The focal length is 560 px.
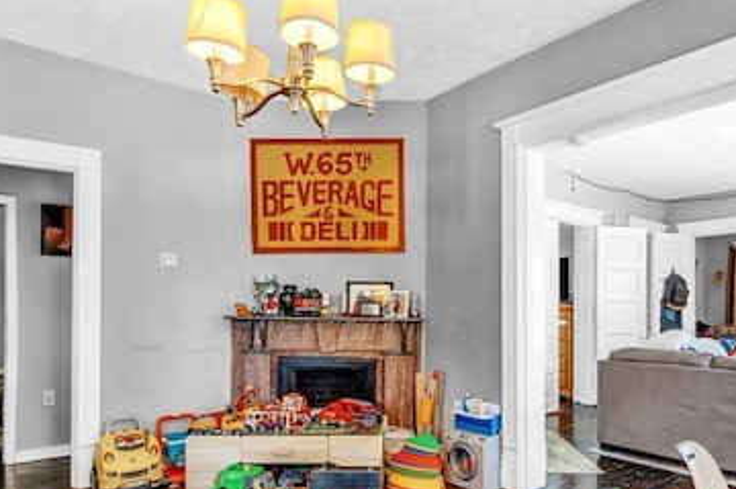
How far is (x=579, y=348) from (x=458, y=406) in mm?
3258

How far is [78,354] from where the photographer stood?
3.71 m

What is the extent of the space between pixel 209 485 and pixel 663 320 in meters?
5.90

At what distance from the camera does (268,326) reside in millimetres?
4216

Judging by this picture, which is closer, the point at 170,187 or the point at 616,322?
the point at 170,187

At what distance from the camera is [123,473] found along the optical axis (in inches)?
132

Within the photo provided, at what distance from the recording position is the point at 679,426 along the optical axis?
3.78 meters

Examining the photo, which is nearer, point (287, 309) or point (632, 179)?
point (287, 309)

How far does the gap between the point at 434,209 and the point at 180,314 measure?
6.45 feet

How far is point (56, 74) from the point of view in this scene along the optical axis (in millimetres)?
3811

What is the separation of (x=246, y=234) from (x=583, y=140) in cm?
245

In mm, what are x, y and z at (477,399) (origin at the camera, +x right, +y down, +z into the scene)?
(729, 1034, 3578)

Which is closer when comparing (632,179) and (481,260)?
(481,260)

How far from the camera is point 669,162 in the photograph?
18.0 ft

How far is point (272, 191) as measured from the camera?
4341mm

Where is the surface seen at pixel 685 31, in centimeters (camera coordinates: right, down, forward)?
(150, -99, 268)

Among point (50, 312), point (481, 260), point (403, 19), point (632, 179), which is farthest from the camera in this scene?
point (632, 179)

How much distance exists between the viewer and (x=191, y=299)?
4145 millimetres

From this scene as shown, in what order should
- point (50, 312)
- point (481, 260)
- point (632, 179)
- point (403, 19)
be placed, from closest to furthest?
point (403, 19), point (481, 260), point (50, 312), point (632, 179)

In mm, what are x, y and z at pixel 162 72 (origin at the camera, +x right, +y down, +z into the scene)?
(-1323, -1091, 4019)

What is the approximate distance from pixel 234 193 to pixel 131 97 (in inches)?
34.5

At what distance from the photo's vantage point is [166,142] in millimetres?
4171

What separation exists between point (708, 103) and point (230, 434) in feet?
10.5
